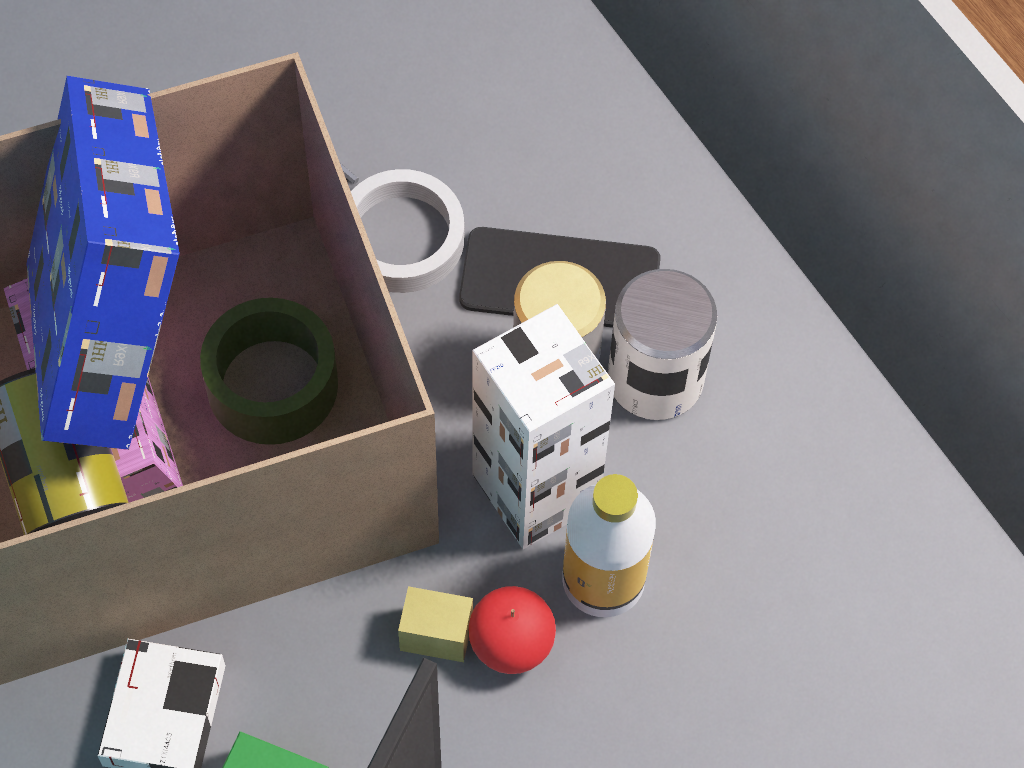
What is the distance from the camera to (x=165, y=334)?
5.601 ft

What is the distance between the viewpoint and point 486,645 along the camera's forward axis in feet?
5.095

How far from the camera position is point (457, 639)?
1559mm

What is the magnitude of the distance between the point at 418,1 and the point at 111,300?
55.8 cm

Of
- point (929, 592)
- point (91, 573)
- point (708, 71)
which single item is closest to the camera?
point (91, 573)

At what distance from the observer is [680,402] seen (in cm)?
166.0

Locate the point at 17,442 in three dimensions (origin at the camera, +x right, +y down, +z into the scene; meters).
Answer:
(-0.337, 0.040, 1.510)

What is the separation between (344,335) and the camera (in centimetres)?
170.9

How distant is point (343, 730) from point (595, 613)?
7.87 inches

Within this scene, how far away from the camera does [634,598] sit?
1.601 metres

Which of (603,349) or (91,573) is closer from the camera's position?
(91,573)

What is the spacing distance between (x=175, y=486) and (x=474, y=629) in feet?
0.806

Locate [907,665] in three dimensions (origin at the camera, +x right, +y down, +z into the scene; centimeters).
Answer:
(28.5, 20.3, 160.0)

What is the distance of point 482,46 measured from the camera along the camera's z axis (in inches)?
72.27

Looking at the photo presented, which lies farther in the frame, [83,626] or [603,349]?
[603,349]

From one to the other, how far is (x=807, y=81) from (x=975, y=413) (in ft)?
1.005

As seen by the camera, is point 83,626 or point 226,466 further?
point 226,466

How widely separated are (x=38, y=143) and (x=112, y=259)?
20.6cm

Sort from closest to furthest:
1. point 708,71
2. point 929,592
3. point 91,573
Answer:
point 91,573, point 929,592, point 708,71

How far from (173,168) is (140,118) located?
4.58 inches

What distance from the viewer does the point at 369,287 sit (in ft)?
5.051

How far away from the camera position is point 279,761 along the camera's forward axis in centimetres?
152.0

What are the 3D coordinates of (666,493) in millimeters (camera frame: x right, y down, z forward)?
(115, 82, 1657)
